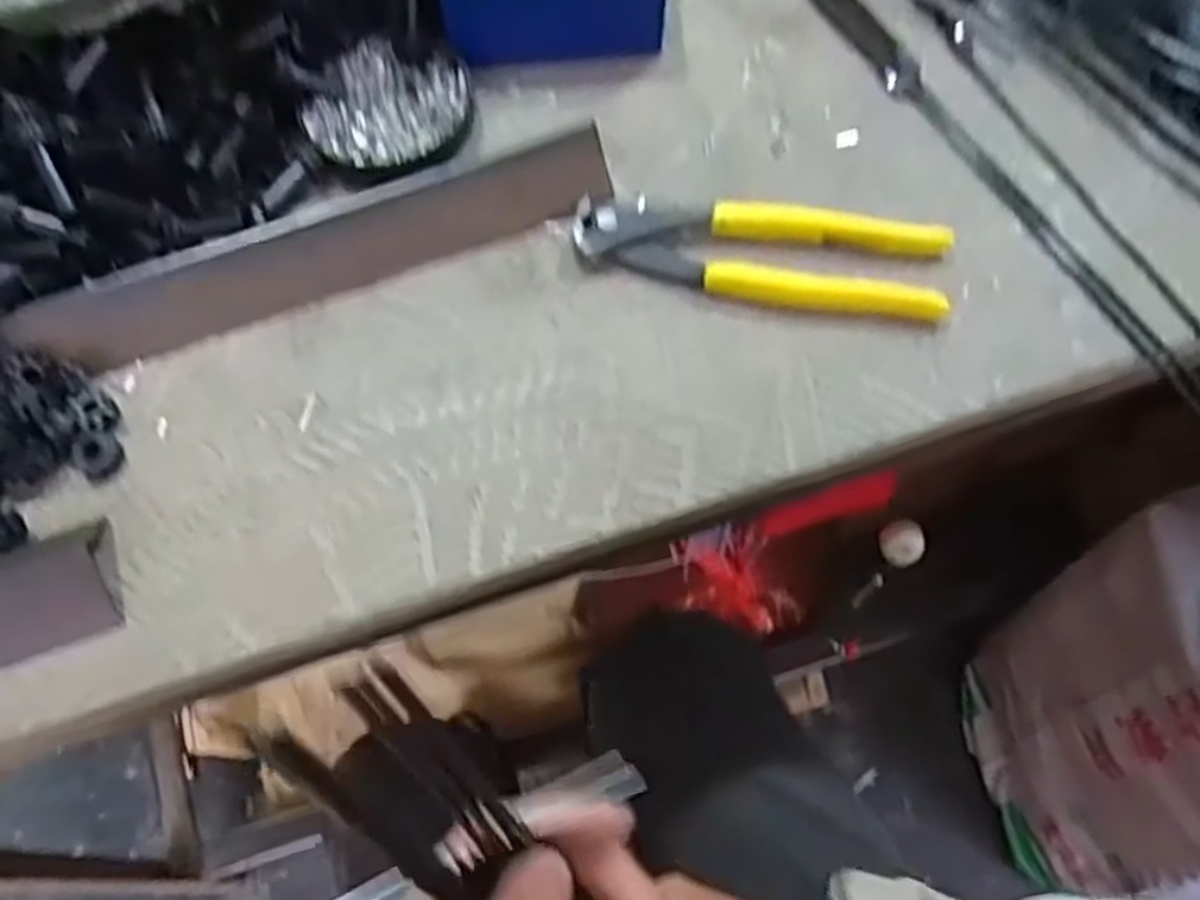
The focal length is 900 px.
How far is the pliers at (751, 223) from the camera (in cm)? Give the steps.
Edges: (572, 244), (948, 300)
Physical span parallel to the image plane: about 17.0 cm
Span in pixels = sqrt((948 - 572)^2 + (300 - 244)^2) = 380 px
Depth = focal length * physical span / span in pixels = 900 * 17.0 / 380 = 40.3 cm
